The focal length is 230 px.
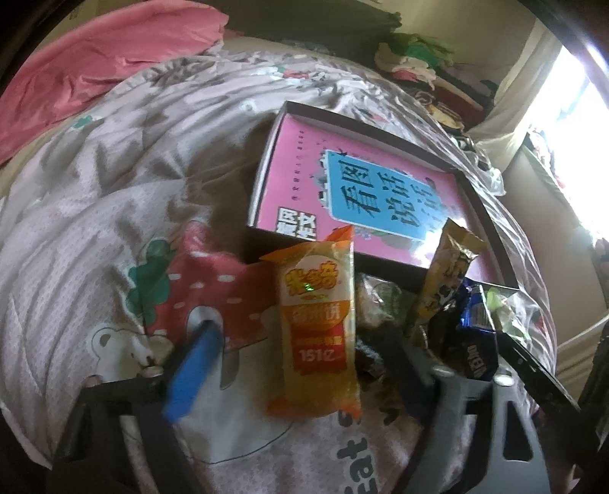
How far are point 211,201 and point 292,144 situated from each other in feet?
0.408

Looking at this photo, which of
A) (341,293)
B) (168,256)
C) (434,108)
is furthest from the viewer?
(434,108)

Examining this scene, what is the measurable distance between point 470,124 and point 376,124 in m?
1.550

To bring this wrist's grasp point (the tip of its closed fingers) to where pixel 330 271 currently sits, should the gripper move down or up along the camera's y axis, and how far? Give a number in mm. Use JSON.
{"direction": "up", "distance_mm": 29}

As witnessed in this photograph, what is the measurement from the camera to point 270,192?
0.620ft

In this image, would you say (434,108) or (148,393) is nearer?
(148,393)

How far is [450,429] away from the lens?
0.041m

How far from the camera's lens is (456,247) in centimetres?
12.5

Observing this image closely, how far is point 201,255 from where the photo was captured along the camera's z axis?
12.1 centimetres

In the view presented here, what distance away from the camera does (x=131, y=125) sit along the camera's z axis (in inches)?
7.29

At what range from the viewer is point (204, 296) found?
4.67 inches

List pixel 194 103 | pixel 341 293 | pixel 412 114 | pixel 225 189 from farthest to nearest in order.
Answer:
1. pixel 412 114
2. pixel 194 103
3. pixel 225 189
4. pixel 341 293

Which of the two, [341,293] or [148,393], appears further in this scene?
[341,293]

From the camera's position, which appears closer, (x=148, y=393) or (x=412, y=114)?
(x=148, y=393)

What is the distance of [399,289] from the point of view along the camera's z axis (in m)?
0.147

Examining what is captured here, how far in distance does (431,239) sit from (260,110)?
25.7cm

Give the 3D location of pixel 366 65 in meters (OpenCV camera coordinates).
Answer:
(0.523, -1.539, 1.321)

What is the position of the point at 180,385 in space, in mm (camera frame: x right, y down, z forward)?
(-40, 42, 64)

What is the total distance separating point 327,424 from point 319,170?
0.718 feet

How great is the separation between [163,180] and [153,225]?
0.178ft

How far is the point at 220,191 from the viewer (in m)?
0.172

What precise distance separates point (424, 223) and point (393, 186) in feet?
0.186

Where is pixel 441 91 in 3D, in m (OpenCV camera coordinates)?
(0.987, -1.177, 1.092)

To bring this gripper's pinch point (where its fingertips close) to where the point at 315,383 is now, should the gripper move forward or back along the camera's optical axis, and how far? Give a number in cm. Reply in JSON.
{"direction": "back", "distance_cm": 3.0}

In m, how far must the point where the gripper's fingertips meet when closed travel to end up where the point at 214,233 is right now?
0.078

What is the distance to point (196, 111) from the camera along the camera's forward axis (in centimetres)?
21.1

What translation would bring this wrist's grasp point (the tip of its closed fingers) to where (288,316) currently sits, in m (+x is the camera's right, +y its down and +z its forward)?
(-0.005, -0.008, -0.020)
